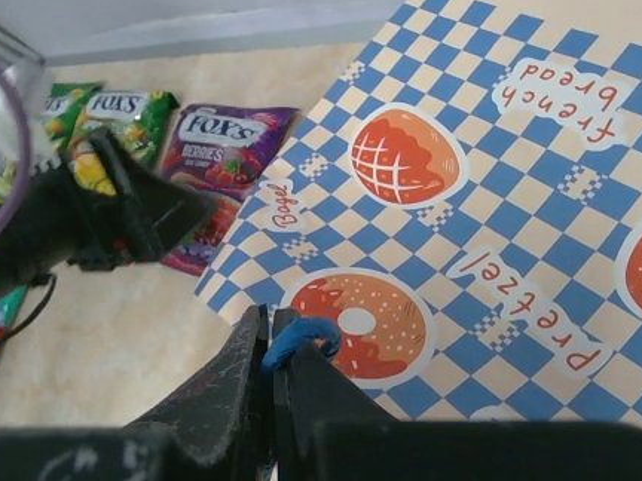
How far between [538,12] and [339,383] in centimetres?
19.3

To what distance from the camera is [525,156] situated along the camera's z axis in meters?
0.20

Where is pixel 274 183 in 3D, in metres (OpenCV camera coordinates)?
(-0.020, -0.024, 0.245)

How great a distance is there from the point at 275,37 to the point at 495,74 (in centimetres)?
36.9

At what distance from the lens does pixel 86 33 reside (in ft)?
2.34

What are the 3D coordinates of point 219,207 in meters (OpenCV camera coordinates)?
(-0.085, -0.028, 0.482)

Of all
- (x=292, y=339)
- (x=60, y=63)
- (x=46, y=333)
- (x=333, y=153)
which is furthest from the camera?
(x=60, y=63)

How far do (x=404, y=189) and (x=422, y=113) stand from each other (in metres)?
0.03

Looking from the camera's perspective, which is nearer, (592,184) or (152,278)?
(592,184)

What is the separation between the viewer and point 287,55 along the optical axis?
0.53 meters

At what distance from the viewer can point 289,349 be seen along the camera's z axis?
108 millimetres

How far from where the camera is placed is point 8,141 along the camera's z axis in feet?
1.27

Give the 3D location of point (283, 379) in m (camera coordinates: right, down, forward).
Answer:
(-0.006, 0.023, 0.095)

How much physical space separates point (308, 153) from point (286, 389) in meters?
0.17

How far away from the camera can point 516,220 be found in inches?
7.48

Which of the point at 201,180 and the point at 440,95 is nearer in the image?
the point at 440,95

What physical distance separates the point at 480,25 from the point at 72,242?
0.30 m

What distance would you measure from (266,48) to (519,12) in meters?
0.36

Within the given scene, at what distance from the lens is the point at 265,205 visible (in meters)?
0.24

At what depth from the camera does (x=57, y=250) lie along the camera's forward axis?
38.9 cm

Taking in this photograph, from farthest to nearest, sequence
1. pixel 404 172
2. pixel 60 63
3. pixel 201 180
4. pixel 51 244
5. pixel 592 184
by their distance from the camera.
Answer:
pixel 60 63
pixel 201 180
pixel 51 244
pixel 404 172
pixel 592 184

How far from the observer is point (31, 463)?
0.03 meters

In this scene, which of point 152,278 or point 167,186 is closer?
point 167,186
